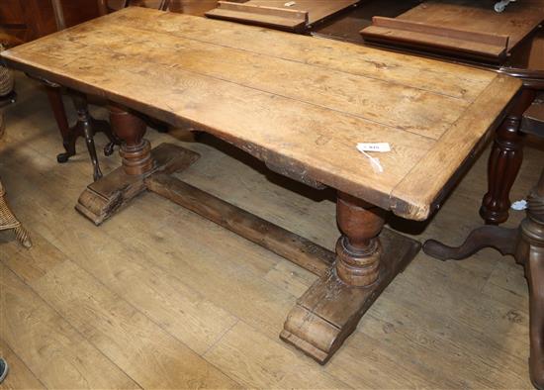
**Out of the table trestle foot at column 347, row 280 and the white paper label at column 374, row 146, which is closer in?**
The white paper label.

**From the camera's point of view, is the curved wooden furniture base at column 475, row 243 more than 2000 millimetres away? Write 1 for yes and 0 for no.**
1

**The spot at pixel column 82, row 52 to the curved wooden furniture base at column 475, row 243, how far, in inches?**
approx 66.2 inches

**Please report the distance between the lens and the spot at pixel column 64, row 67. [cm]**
It's about 279.7 centimetres away.

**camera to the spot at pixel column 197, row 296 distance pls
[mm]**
The camera is 2982 millimetres from the spot at pixel column 197, row 296.

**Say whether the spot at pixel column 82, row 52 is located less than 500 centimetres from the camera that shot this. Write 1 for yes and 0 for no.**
1

